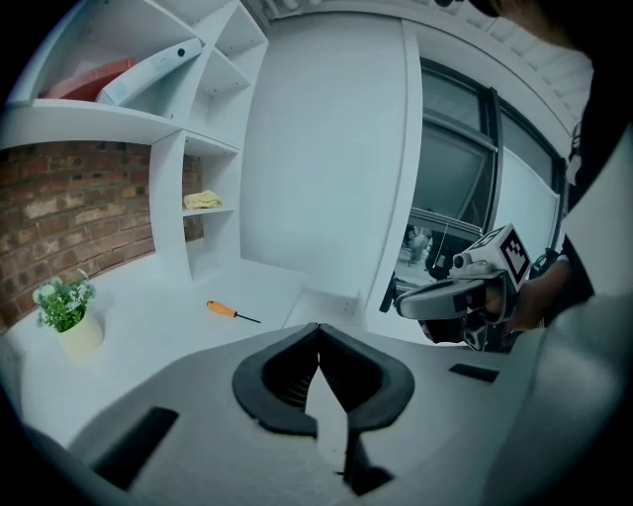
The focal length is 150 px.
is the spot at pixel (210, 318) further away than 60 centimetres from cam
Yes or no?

No.

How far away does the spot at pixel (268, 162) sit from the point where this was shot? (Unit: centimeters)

81.0 centimetres.

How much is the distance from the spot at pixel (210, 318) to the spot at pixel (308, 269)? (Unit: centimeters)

68.2 centimetres.

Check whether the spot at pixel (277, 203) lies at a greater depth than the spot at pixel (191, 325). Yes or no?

Yes.

